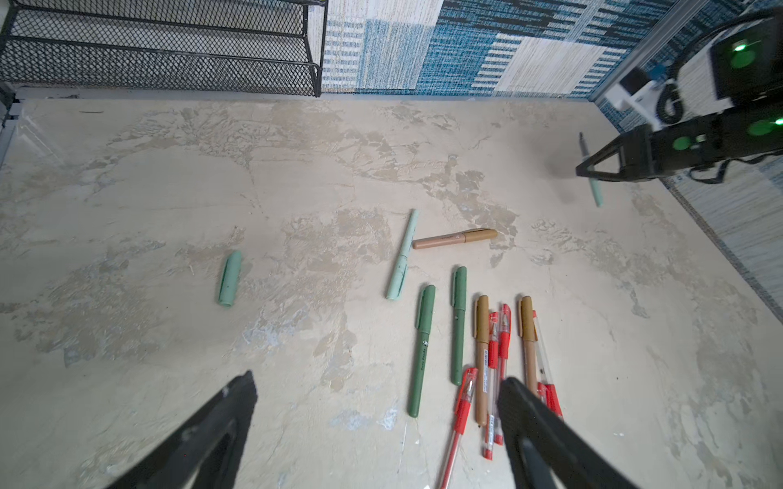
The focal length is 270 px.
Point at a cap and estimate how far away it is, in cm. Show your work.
Pixel: (230, 278)
Opposite edges: (224, 306), (236, 250)
Size in pixels = sqrt((236 - 224)^2 + (306 - 250)^2) = 57 px
True size ≈ 5.9 cm
Distance = focal length * true size / size in pixels = 270 * 5.9 / 57 = 27.9 cm
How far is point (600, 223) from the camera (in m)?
0.50
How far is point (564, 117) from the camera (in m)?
0.65
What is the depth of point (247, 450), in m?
0.24
